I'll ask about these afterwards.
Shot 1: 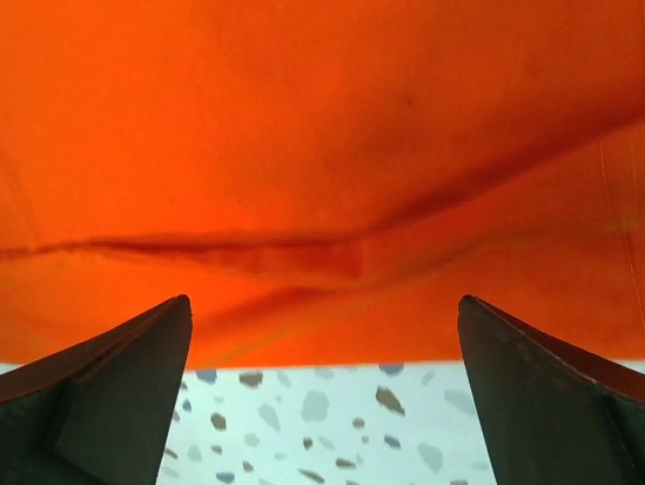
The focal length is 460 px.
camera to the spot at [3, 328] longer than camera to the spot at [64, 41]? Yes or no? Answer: yes
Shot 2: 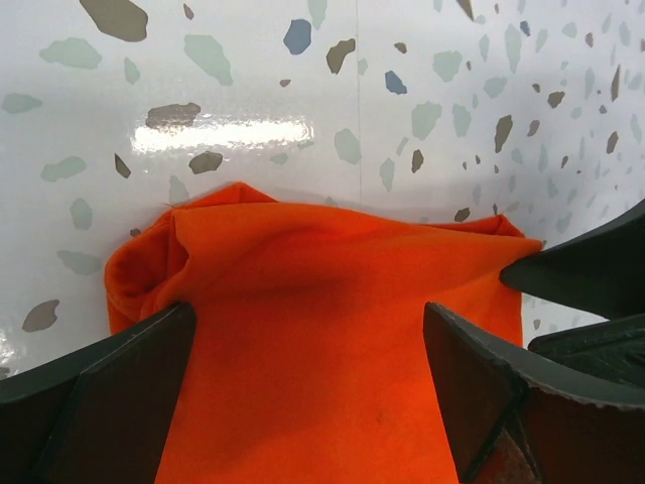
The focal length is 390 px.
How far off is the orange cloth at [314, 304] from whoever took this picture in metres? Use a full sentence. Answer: The orange cloth at [314, 304] is at a depth of 0.177 m.
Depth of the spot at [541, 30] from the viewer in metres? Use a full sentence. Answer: The distance between the camera and the spot at [541, 30] comes out to 0.248 m.
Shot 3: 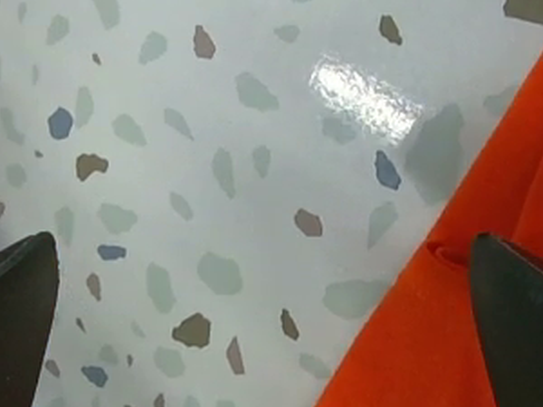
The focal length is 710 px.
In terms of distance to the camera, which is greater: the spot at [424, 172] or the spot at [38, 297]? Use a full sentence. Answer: In terms of distance to the camera, between the spot at [424, 172] and the spot at [38, 297] the larger belongs to the spot at [424, 172].
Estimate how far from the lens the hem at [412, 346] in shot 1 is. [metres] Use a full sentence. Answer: Relative to the camera, the hem at [412, 346] in shot 1 sits at a depth of 0.212 m.
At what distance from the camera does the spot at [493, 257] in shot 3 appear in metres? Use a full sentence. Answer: Relative to the camera, the spot at [493, 257] in shot 3 sits at a depth of 0.135 m.
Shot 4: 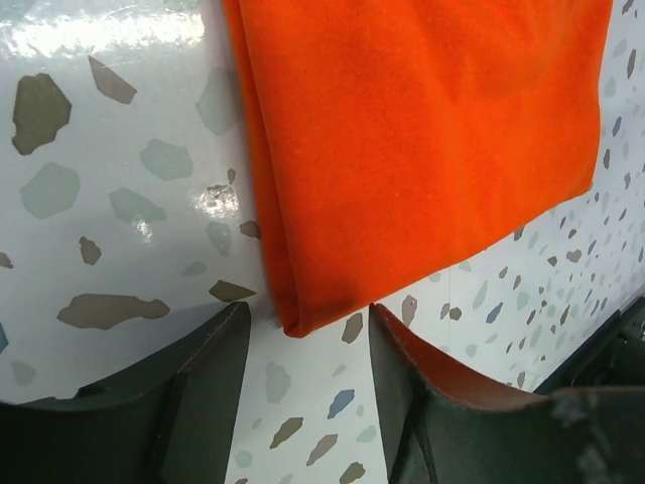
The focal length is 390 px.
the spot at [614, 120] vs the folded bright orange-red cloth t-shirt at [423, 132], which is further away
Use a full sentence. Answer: Of the spot at [614, 120] and the folded bright orange-red cloth t-shirt at [423, 132], the one with the larger depth is the spot at [614, 120].
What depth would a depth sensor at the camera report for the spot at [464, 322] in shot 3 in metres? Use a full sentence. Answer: From where the picture was taken, the spot at [464, 322] in shot 3 is about 0.179 m away.
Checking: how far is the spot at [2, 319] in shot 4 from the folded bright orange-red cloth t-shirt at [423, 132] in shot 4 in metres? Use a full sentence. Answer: In the real scene, the spot at [2, 319] in shot 4 and the folded bright orange-red cloth t-shirt at [423, 132] in shot 4 are separated by 0.148 m, point to point.
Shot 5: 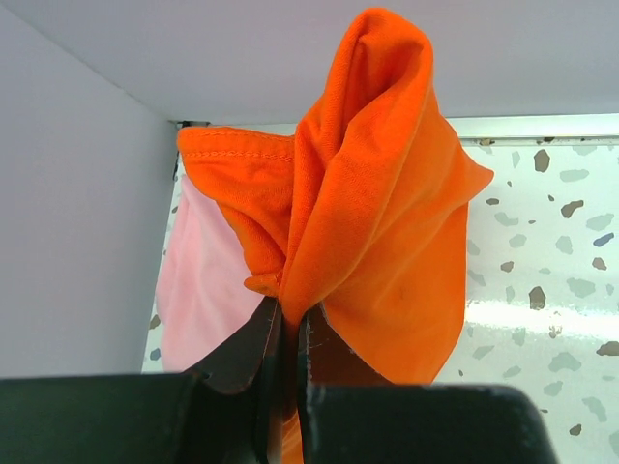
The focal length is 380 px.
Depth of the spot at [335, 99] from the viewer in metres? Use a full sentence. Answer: The distance between the lens and the spot at [335, 99] is 0.116 m.
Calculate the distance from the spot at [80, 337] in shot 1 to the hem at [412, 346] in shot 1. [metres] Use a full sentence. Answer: A straight line from the spot at [80, 337] in shot 1 to the hem at [412, 346] in shot 1 would be 0.227 m long.
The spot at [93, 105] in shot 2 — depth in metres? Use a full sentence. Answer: The spot at [93, 105] in shot 2 appears at a camera distance of 0.138 m.
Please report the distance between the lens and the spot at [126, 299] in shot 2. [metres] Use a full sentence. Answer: The camera is separated from the spot at [126, 299] in shot 2 by 0.142 m.
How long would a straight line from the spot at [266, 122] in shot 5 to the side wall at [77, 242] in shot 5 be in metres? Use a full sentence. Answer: The distance separating the spot at [266, 122] in shot 5 and the side wall at [77, 242] in shot 5 is roughly 0.235 m.
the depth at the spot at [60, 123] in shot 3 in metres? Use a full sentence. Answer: In camera coordinates, the spot at [60, 123] in shot 3 has a depth of 0.275 m.
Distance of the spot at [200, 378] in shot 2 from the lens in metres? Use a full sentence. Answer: The spot at [200, 378] in shot 2 appears at a camera distance of 0.155 m.
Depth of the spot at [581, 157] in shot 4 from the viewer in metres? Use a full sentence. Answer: The estimated depth of the spot at [581, 157] in shot 4 from the camera is 0.224 m.
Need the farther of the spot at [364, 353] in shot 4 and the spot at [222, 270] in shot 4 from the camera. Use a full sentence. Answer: From the camera's viewpoint, the farther of the spot at [364, 353] in shot 4 and the spot at [222, 270] in shot 4 is the spot at [364, 353] in shot 4.
